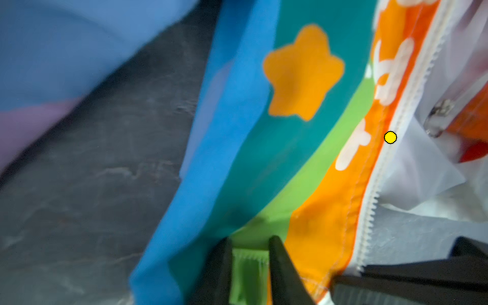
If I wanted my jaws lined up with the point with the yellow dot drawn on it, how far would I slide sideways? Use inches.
With respect to the gripper tips, the lateral displacement of the point with the yellow dot drawn on it is 3.4 inches right.

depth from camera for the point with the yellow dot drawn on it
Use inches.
In this image, the depth of the point with the yellow dot drawn on it is roughly 4.0 inches.

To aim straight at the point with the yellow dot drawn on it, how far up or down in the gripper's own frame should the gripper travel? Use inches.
In the gripper's frame, the point with the yellow dot drawn on it sits relative to its pointing line, up or down, at 1.9 inches up.

